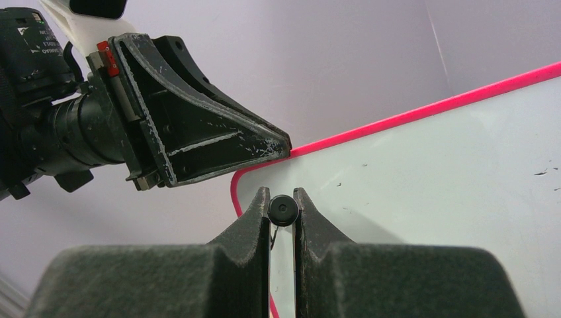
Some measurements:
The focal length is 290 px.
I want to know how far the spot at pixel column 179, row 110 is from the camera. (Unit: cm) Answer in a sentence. The estimated depth of the spot at pixel column 179, row 110 from the camera is 18.7 cm.
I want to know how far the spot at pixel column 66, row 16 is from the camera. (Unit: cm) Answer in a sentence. The estimated depth of the spot at pixel column 66, row 16 from the camera is 16.7 cm.
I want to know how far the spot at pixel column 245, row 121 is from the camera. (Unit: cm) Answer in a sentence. The estimated depth of the spot at pixel column 245, row 121 from the camera is 18.7 cm.
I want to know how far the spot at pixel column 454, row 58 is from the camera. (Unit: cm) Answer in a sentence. The estimated depth of the spot at pixel column 454, row 58 from the camera is 62.7 cm.
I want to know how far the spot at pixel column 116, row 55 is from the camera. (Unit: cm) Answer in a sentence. The estimated depth of the spot at pixel column 116, row 55 from the camera is 16.8 cm.
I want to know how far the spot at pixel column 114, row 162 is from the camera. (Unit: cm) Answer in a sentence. The estimated depth of the spot at pixel column 114, row 162 from the camera is 21.4 cm.
